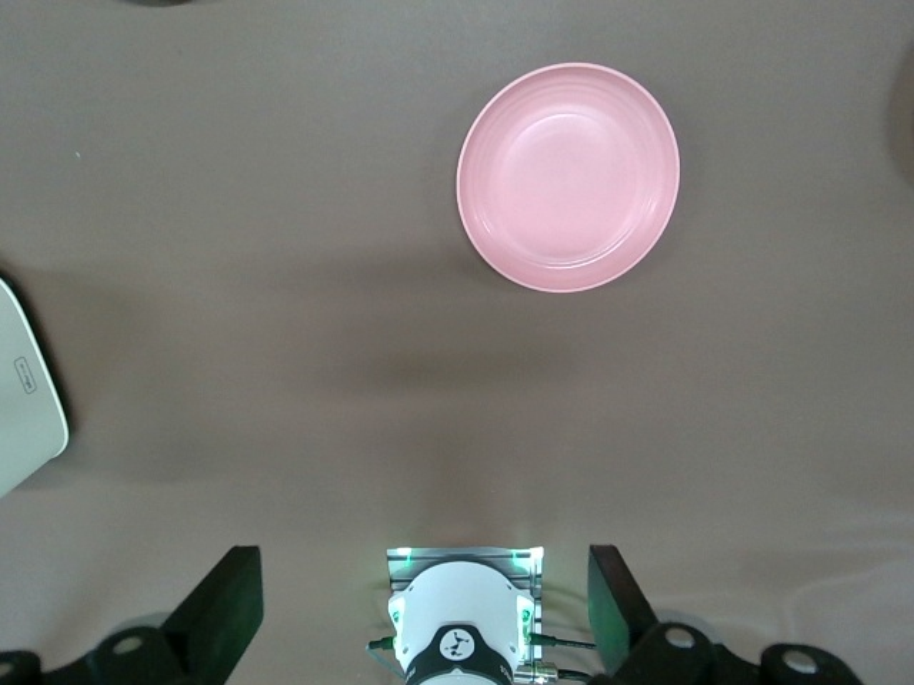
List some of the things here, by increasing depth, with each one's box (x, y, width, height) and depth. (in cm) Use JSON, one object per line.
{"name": "pink plate", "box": [457, 64, 223, 229], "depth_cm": 50.7}
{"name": "white plastic device", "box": [0, 278, 69, 219], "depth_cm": 56.2}

